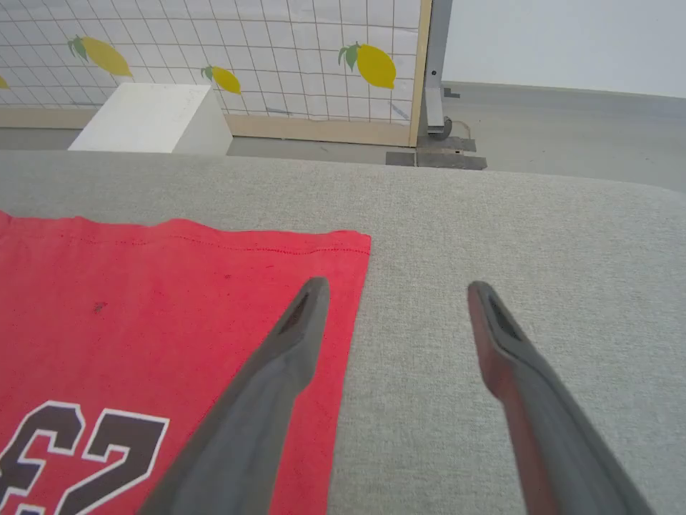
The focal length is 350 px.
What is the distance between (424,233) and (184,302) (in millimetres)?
190

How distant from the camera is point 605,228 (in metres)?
0.293

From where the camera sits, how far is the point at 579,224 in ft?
0.969

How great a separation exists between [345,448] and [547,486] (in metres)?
0.171

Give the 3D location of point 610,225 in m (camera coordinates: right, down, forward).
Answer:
(0.245, -0.029, 0.296)

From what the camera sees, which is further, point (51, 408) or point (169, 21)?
point (169, 21)

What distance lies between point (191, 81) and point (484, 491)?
91.1 cm

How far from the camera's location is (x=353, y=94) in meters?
0.767

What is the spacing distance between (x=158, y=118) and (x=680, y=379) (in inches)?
35.72

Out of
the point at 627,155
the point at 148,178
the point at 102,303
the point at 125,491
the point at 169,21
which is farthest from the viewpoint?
the point at 627,155

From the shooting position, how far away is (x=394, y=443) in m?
0.203

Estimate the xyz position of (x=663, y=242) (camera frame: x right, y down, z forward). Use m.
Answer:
(0.290, -0.013, 0.284)

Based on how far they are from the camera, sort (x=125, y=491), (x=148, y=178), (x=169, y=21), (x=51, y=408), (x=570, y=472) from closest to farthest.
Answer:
(x=570, y=472) → (x=125, y=491) → (x=51, y=408) → (x=148, y=178) → (x=169, y=21)

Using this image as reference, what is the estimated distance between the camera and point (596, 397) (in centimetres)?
21.3

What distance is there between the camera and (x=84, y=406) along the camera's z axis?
0.744ft

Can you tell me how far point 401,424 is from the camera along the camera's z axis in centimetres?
20.9

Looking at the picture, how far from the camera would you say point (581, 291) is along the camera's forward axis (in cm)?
25.7

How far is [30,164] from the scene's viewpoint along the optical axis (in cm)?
37.5

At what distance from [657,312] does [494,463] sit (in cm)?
18.4

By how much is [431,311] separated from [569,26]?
872mm

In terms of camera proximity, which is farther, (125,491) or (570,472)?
(125,491)

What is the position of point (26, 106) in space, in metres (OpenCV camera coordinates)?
(-0.797, -0.381, 0.938)

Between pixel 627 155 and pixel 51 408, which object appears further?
pixel 627 155
